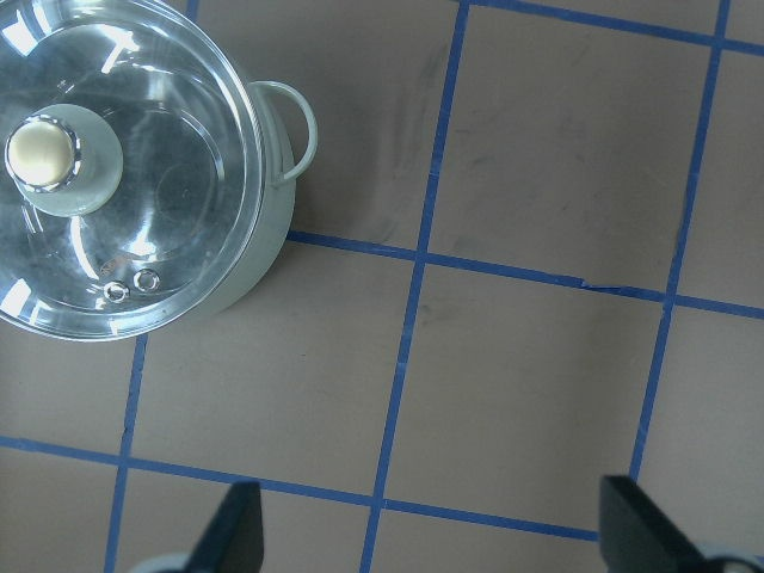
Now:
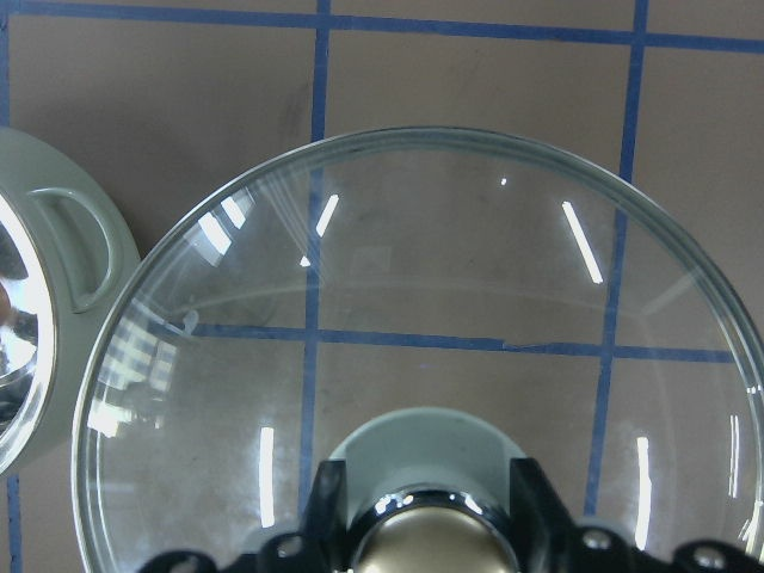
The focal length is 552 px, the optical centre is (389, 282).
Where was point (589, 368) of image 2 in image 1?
[652, 312]
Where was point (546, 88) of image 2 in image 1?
[640, 73]
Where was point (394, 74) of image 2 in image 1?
[518, 46]
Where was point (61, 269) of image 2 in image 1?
[269, 147]
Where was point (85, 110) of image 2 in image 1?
[258, 44]
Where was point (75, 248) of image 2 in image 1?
[276, 135]
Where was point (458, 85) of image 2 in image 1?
[570, 61]
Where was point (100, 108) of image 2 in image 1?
[271, 44]
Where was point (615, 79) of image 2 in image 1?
[696, 72]
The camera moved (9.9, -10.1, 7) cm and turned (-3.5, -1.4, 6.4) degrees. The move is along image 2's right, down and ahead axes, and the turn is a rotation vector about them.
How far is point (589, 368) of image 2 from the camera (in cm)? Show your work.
Match in image 1: (652, 312)
Lens distortion: small
With the camera's turn undone = (652, 312) rotated by (3.5, 1.4, -6.4) degrees = (669, 248)
Parallax in y = 248 - 368 = -120 px
Pixels from centre = 248 - 282 = -34 px
Depth = (focal length * move down - pixels from centre * move ahead) / parallax = (552 * (-10.1) - (-34) * 7) / (-120) = (-5575.2 - (-238)) / (-120) = -5337.2 / (-120) = 44.5 cm
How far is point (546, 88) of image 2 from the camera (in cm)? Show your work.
Match in image 1: (640, 73)
Lens distortion: small
With the camera's turn undone = (640, 73) rotated by (3.5, 1.4, -6.4) degrees = (636, 2)
Parallax in x = 636 - 546 = 90 px
Pixels from centre = 636 - 389 = 247 px
Depth = (focal length * move right - pixels from centre * move ahead) / parallax = (552 * 9.9 - 247 * 7) / 90 = (5464.8 - 1729) / 90 = 3735.8 / 90 = 41.5 cm
